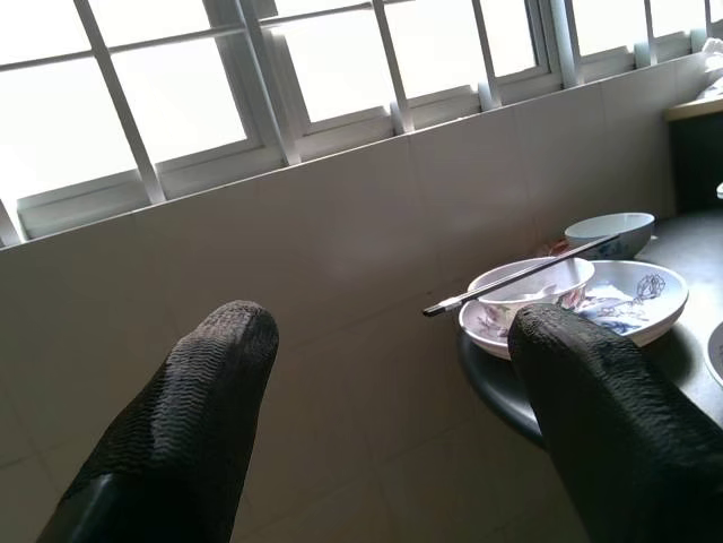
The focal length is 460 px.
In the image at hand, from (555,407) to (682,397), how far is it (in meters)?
0.02

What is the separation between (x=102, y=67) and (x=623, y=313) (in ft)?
2.15

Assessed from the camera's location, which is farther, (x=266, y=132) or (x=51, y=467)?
(x=266, y=132)

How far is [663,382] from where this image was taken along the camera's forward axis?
0.218ft

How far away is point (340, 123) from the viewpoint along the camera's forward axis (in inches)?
27.59

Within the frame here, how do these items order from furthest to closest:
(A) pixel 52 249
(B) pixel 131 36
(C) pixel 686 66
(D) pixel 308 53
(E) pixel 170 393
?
(C) pixel 686 66 → (D) pixel 308 53 → (B) pixel 131 36 → (A) pixel 52 249 → (E) pixel 170 393

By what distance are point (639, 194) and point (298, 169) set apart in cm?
65.9

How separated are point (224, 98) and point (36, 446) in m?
0.49

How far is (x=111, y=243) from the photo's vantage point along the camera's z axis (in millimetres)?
527

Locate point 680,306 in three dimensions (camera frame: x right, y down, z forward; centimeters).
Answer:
(27.2, 3.0, 39.0)

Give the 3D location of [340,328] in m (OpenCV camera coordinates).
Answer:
(-0.033, 0.082, 0.652)

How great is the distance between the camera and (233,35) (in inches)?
24.50

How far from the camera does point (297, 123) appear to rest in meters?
0.68

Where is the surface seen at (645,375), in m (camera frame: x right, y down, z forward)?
(0.042, 0.016, 0.068)

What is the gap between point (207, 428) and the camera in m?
0.06

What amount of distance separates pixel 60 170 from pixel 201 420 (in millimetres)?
646

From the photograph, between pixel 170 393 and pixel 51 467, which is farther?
pixel 51 467

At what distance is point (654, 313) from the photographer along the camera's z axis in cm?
43.0

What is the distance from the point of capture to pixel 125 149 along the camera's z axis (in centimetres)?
60.0

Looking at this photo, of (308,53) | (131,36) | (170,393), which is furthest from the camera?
(308,53)

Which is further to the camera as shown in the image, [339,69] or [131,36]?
[339,69]

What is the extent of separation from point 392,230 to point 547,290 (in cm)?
23.4

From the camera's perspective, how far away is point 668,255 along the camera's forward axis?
0.61 meters
